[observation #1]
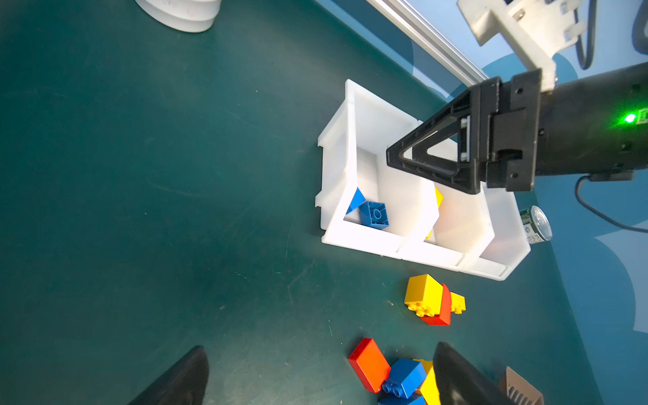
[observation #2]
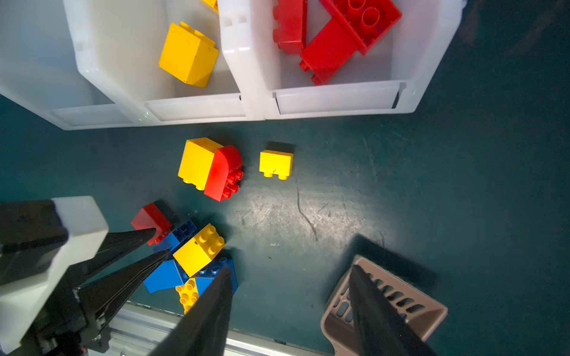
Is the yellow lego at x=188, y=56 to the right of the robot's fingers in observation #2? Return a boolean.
False
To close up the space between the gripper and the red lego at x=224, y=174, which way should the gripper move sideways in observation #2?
Left.
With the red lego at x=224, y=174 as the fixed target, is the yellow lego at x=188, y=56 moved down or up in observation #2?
Down.
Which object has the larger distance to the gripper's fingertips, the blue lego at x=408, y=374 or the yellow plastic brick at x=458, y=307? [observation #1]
The yellow plastic brick.
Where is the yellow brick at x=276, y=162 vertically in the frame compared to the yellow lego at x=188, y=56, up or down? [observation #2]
Down.
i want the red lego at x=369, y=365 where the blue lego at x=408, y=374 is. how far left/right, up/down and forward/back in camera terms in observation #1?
1.6 inches to the right, 0.3 inches down, 0.1 inches back.
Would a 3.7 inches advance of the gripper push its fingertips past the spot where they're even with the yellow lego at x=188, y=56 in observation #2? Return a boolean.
False
